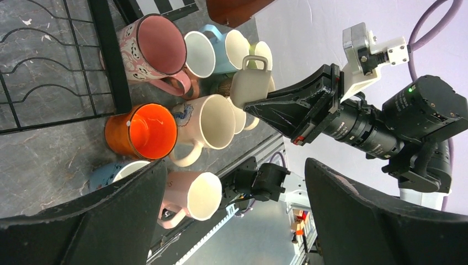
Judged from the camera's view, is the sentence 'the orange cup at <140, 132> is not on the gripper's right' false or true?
true

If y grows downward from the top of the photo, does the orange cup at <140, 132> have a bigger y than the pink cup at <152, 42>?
yes

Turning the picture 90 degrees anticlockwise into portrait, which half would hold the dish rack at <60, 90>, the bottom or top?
bottom

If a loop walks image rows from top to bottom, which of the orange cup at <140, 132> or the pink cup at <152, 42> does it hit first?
the pink cup

